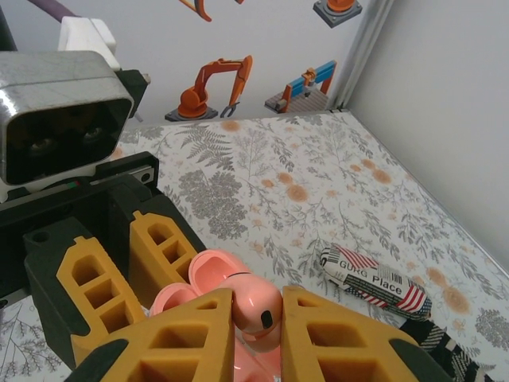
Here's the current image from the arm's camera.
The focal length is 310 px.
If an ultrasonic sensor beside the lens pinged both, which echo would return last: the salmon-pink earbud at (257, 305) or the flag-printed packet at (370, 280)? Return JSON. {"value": "the flag-printed packet"}
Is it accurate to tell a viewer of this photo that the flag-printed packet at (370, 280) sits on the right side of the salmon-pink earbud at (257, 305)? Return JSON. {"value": "yes"}
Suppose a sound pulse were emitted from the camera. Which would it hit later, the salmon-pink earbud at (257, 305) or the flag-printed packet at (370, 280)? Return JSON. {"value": "the flag-printed packet"}
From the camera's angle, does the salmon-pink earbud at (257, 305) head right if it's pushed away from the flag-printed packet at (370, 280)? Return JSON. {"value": "no"}
